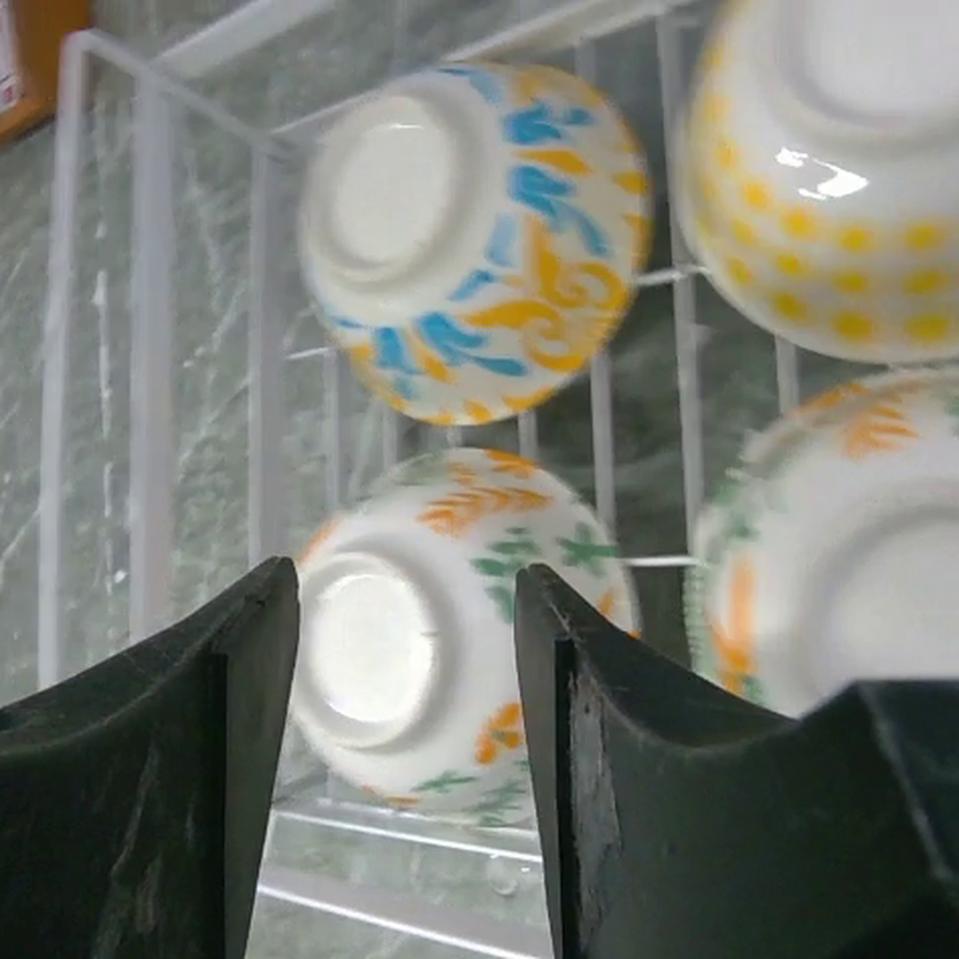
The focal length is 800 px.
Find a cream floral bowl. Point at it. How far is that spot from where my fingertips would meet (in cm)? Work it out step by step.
Where the fingertips would meet: pixel (419, 569), depth ~ 14.9 cm
Cream floral bowl: pixel (405, 696), depth ~ 20.8 cm
Forward = object depth - fingertip depth = 20.8 - 14.9 = 5.9 cm
Right of the fingertips ~ -0.5 cm
Down from the fingertips ~ 4.0 cm
Total distance = sqrt(forward**2 + right**2 + down**2) = sqrt(5.9**2 + (-0.5)**2 + 4.0**2) = 7.1 cm
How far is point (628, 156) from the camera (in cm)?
23.5
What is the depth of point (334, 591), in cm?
22.5
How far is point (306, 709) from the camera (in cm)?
22.9
